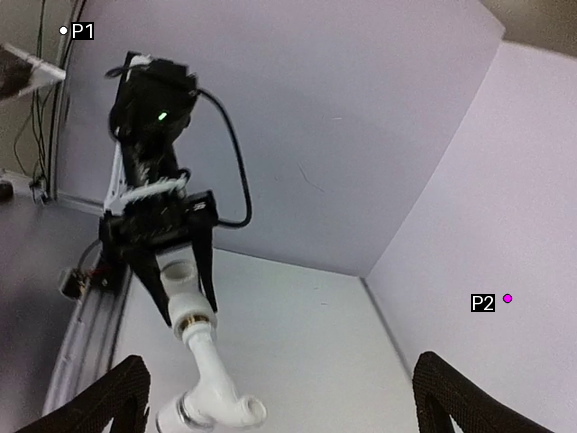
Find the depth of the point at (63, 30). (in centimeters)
49.0
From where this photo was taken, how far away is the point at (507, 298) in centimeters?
57.6
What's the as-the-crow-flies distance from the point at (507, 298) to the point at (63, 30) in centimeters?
118.5
